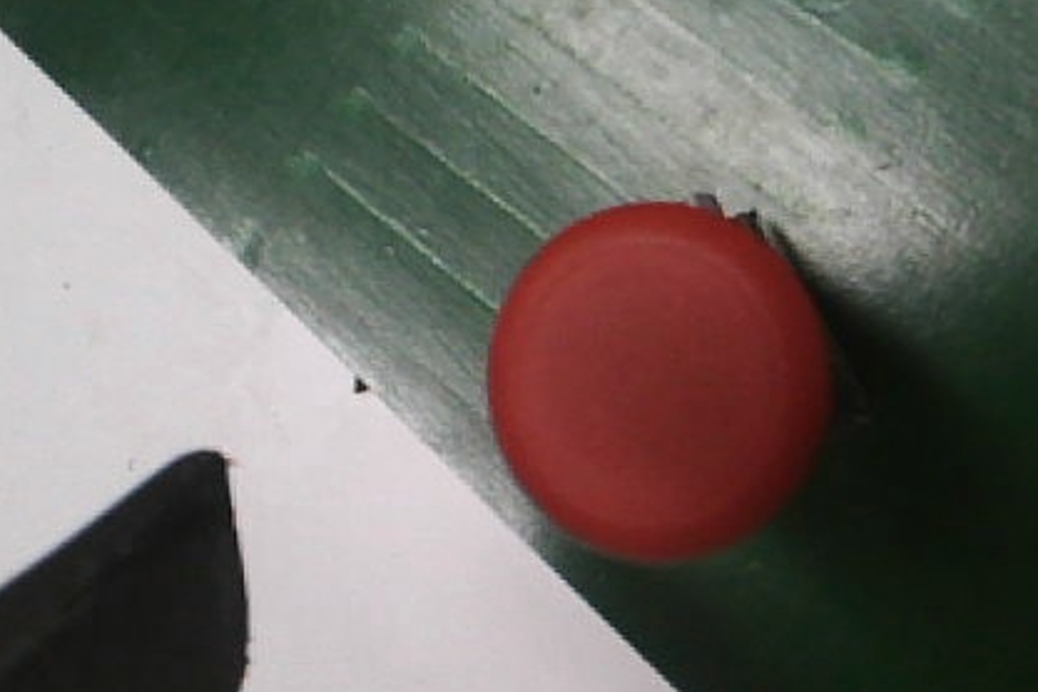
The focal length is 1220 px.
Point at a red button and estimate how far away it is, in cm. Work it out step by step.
Location: (658, 357)
Edge pixels: (659, 205), (659, 558)
Size in pixels = 558 − 205 = 353 px
Real size ≈ 4.2 cm
Depth = focal length × real size ÷ size in pixels = 1220 × 4.2 ÷ 353 = 14.5 cm
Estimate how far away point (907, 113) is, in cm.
20.2
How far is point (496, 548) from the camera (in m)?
0.284
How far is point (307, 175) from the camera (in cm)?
22.5
